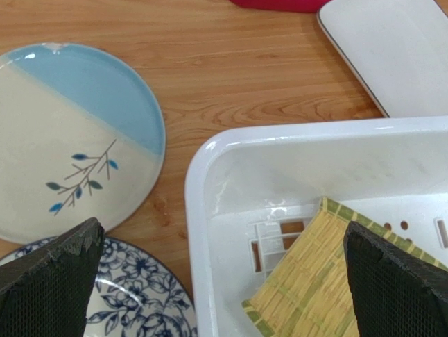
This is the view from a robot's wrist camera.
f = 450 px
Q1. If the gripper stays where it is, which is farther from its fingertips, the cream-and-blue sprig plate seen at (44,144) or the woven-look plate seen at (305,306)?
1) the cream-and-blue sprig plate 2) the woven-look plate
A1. 1

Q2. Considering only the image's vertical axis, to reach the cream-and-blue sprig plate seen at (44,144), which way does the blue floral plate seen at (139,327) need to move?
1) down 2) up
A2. 2

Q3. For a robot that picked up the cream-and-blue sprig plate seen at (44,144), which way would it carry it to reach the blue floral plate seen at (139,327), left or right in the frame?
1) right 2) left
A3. 1

